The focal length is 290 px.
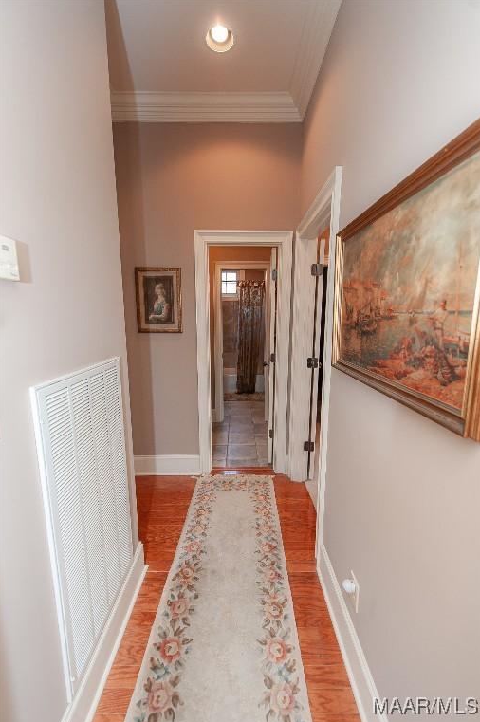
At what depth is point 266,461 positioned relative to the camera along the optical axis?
298 cm

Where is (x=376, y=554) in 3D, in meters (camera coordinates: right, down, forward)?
(0.47, 0.67, 1.02)

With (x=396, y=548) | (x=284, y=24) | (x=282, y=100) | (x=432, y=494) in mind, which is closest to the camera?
(x=432, y=494)

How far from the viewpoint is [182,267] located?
2.45m

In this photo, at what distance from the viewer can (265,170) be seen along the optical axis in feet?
7.70

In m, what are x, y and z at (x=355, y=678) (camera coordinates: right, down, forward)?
(0.45, 1.23, 1.14)

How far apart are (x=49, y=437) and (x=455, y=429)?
1.05 metres

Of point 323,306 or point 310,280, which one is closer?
point 310,280

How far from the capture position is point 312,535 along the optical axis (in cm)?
196

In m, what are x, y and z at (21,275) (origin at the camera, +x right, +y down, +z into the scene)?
(-0.60, -0.23, 0.80)

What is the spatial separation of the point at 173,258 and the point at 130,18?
1.30 m

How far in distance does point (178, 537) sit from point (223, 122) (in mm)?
3035

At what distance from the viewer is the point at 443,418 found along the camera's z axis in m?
0.65

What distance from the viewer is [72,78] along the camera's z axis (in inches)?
41.2

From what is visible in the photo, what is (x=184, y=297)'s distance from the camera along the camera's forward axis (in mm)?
2478

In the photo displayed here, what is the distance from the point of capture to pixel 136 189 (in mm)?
2355

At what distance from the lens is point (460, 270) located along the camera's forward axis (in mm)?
612

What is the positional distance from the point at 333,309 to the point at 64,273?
1131 mm

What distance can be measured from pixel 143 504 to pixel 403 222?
95.6 inches

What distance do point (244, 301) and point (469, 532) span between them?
4900 millimetres

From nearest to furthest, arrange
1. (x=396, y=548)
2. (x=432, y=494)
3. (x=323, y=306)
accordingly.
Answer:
(x=432, y=494) < (x=396, y=548) < (x=323, y=306)

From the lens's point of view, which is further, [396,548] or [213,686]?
[213,686]

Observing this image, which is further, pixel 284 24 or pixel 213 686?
pixel 284 24
